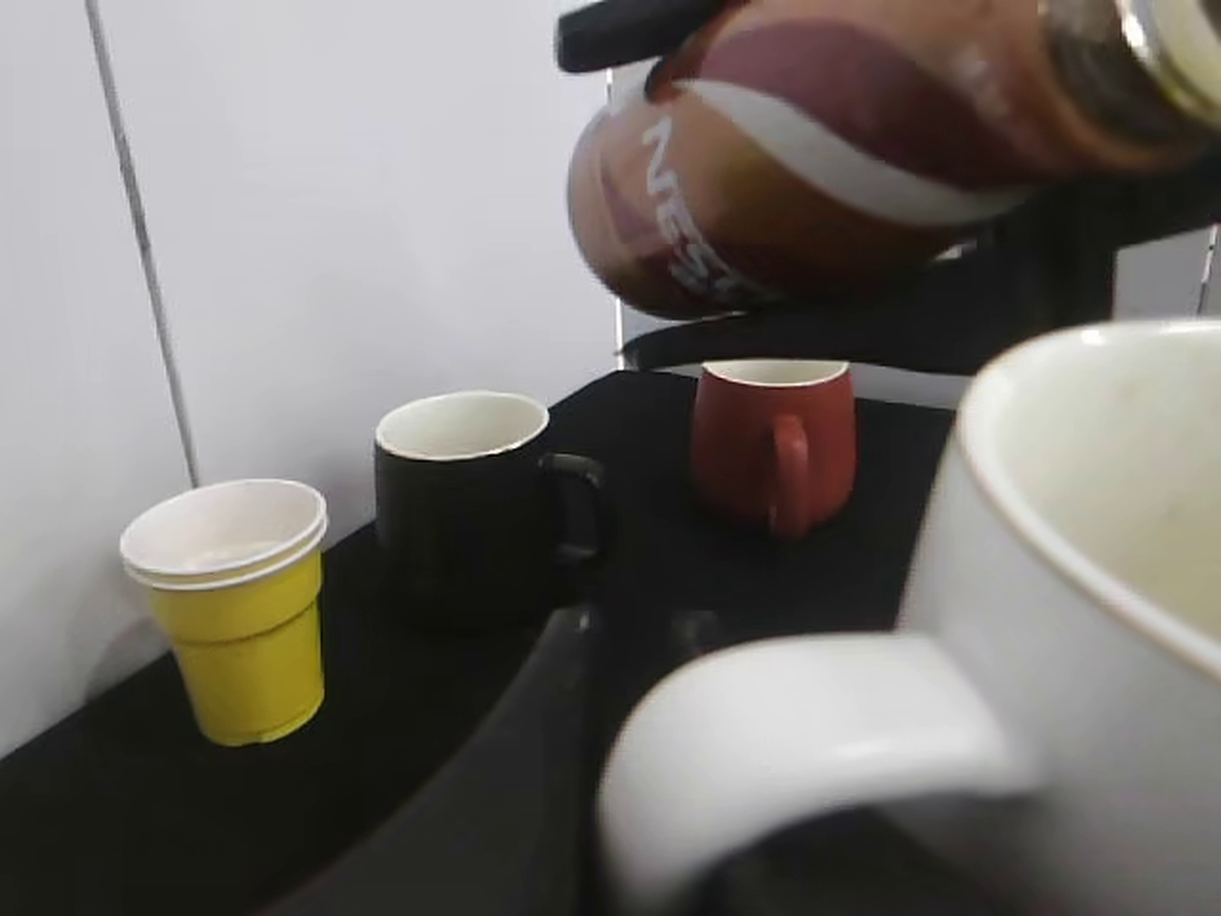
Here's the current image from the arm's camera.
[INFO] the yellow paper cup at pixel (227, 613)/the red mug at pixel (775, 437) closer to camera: yellow paper cup
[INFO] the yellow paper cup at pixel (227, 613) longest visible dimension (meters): 0.104
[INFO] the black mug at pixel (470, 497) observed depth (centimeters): 41.3
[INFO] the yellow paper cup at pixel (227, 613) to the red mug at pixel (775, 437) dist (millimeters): 271
